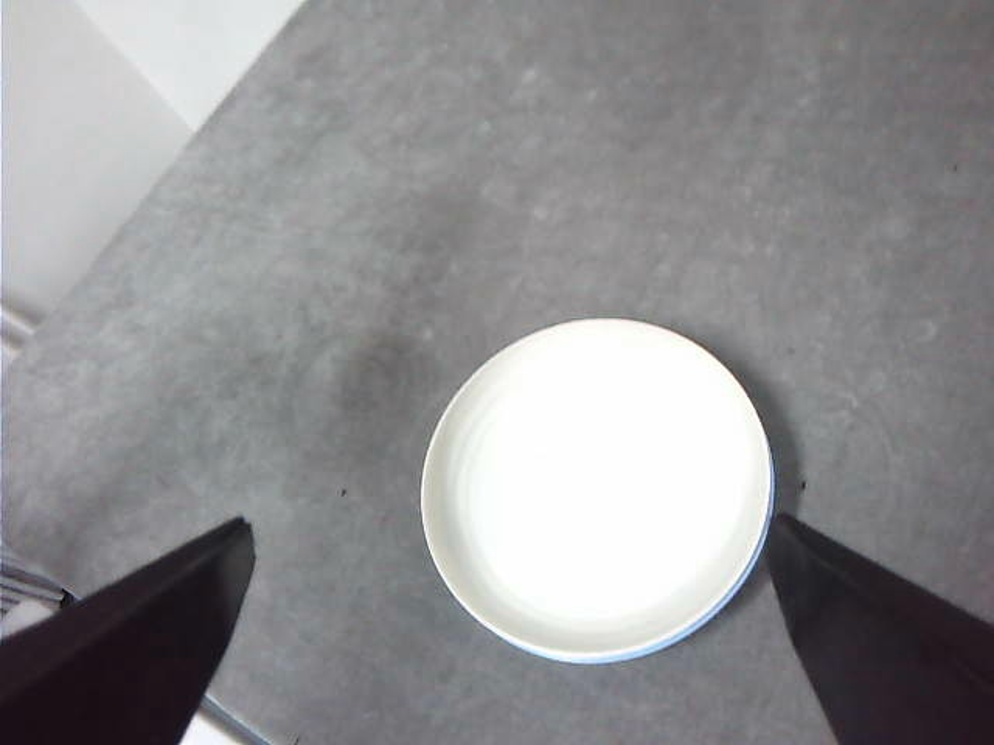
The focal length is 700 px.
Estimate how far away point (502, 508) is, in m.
0.434
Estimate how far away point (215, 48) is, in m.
1.201
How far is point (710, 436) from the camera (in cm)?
41.0
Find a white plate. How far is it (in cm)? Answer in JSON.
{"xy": [598, 477], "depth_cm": 42.5}
